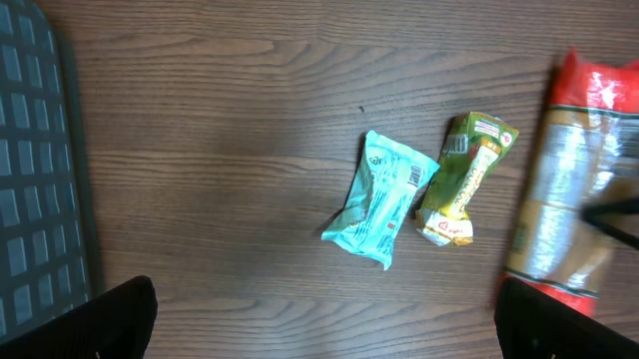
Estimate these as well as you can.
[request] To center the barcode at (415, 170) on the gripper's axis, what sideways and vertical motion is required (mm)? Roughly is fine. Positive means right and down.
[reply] +96, +63
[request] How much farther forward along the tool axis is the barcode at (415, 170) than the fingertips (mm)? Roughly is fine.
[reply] 230
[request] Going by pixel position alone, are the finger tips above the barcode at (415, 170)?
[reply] no
